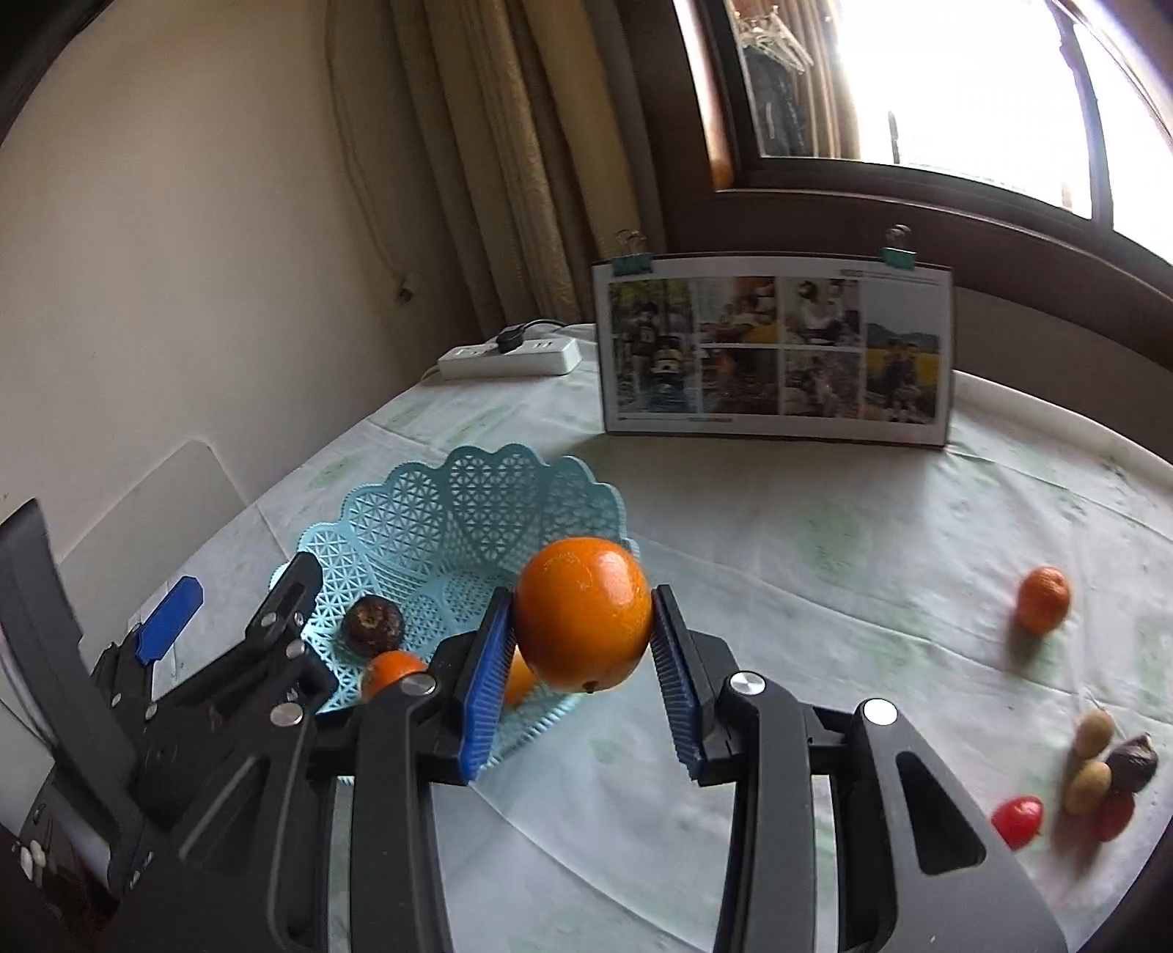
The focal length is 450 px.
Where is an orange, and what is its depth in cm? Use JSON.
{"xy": [584, 597], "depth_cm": 10.4}
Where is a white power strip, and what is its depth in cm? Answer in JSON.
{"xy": [543, 355], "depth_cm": 49.7}
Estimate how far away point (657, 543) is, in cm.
27.3
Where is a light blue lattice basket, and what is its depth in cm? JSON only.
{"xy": [429, 537], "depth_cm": 29.3}
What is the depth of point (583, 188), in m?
0.641
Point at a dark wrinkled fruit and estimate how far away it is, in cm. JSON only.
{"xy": [372, 623], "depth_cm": 22.9}
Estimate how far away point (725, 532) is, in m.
0.267
